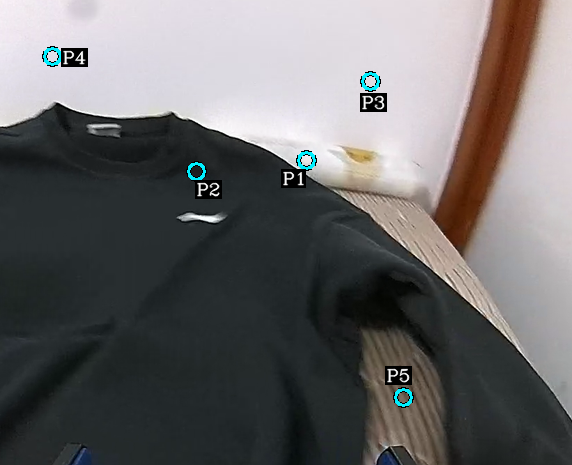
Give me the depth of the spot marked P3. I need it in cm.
55.6
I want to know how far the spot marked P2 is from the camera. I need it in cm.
46.5
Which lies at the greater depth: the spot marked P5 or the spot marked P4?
spot marked P4
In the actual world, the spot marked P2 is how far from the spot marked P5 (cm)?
31.9
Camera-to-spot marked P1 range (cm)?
52.9
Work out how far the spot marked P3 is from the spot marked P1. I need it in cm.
15.1
